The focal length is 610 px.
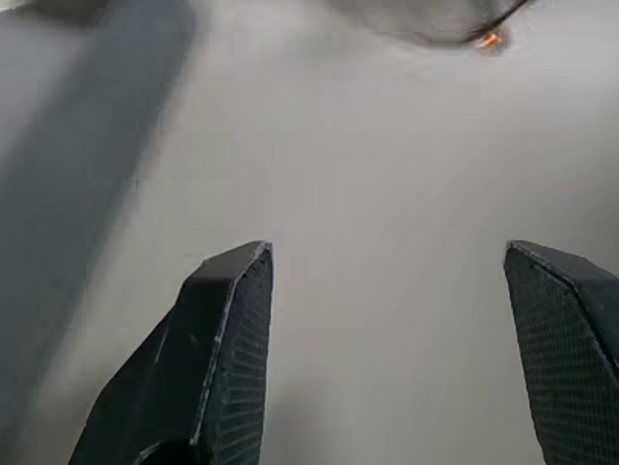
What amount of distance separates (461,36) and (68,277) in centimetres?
16.5

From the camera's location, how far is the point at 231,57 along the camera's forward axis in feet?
0.657

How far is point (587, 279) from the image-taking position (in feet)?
0.254

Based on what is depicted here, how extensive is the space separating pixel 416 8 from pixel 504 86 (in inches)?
1.94

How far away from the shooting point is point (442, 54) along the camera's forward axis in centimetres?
21.8

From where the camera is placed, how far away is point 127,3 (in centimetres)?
17.3

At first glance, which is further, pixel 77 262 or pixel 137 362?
pixel 77 262

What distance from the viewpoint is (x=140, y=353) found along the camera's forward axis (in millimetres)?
71

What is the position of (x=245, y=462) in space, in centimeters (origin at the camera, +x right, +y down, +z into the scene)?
(-0.8, 2.8, 7.5)

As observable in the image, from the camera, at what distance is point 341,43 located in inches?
8.42

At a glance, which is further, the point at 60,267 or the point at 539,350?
the point at 60,267

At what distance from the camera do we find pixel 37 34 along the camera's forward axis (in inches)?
7.57

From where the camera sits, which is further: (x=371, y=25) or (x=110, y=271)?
(x=371, y=25)

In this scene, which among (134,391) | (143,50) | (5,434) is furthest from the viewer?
(143,50)

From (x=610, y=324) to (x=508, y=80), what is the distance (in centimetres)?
16.4

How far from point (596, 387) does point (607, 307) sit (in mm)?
11

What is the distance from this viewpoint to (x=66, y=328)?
136 mm

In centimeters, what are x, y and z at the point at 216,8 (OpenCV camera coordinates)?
(-3.3, -8.0, 21.6)

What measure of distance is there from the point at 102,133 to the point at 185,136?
0.089 feet

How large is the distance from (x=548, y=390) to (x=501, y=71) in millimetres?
162

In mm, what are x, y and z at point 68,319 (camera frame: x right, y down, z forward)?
(-53, 19, 135)

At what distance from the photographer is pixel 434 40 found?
0.729ft

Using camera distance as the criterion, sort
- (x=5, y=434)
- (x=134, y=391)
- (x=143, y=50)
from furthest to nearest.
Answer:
(x=143, y=50), (x=5, y=434), (x=134, y=391)
